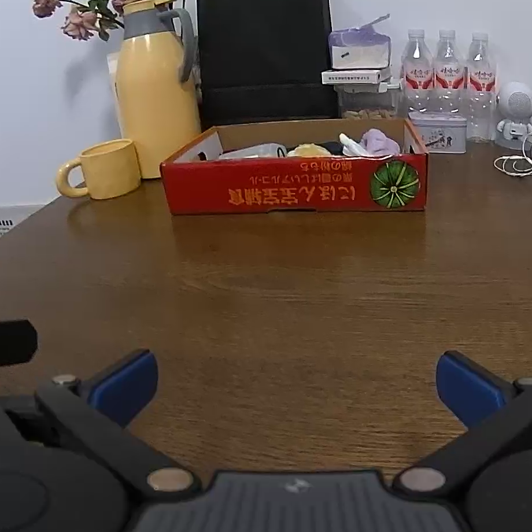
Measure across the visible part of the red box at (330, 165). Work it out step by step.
True size ≈ 31.5 cm
Opposite edges: (160, 168), (427, 164)
Size in pixels = √((427 − 160)² + (168 − 164)²) = 267 px
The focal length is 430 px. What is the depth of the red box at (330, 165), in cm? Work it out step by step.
Distance = focal length × true size / size in pixels = 430 × 31.5 / 267 = 50.7 cm
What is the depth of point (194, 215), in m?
0.533
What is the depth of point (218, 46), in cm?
73.1
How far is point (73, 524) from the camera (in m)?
0.042
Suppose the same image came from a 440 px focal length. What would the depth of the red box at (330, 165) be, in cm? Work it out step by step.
Distance = focal length × true size / size in pixels = 440 × 31.5 / 267 = 51.9 cm
